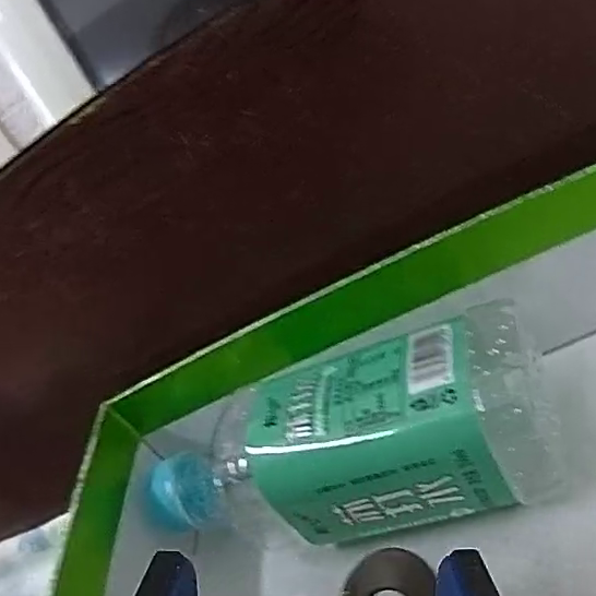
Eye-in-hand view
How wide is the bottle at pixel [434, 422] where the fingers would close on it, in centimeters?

6.0 centimeters

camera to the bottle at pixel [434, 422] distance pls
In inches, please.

7.3 inches

